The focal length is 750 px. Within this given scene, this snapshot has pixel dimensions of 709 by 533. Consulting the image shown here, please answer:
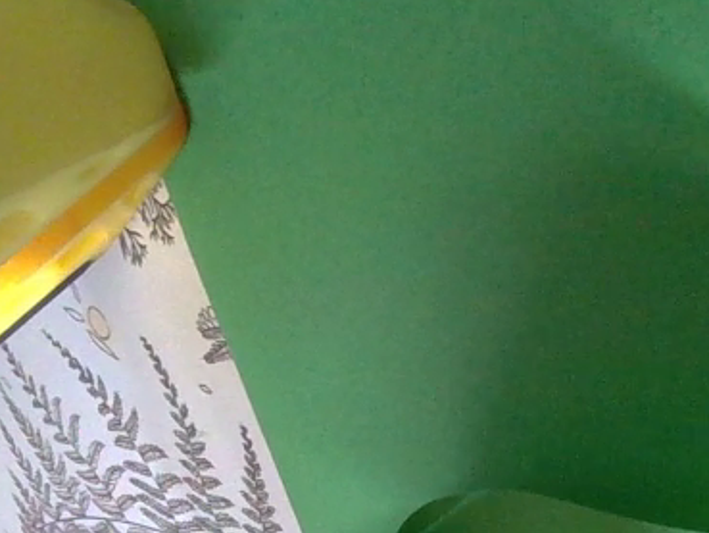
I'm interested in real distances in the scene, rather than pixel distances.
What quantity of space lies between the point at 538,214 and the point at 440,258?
15 mm

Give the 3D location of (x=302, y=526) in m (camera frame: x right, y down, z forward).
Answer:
(-0.009, 0.045, 0.127)

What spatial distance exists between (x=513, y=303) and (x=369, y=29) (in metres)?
0.034

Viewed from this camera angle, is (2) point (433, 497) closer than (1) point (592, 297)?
No

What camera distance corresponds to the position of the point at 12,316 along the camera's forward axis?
12.3 cm

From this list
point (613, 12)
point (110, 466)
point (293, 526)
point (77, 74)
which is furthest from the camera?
point (110, 466)

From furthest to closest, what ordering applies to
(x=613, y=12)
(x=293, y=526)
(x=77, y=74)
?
(x=293, y=526), (x=77, y=74), (x=613, y=12)

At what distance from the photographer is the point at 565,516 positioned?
0.252 feet

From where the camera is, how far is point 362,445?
0.357 ft

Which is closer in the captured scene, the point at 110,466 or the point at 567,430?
the point at 567,430

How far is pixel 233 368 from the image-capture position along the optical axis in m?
0.125

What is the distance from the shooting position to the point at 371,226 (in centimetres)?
9.3

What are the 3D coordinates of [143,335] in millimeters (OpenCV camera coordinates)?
(-40, 13, 142)

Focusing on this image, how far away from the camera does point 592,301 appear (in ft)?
0.250

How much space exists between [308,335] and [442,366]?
0.024 metres

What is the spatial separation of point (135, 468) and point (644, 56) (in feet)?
0.458

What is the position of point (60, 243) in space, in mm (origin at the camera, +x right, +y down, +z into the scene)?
(-41, -3, 108)

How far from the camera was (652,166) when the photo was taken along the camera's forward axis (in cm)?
6.8

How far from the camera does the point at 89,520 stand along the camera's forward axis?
19.8 centimetres

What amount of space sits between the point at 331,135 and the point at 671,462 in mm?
54

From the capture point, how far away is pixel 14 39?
84 millimetres

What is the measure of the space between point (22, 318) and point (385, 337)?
0.068 m

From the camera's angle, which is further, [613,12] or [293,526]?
[293,526]
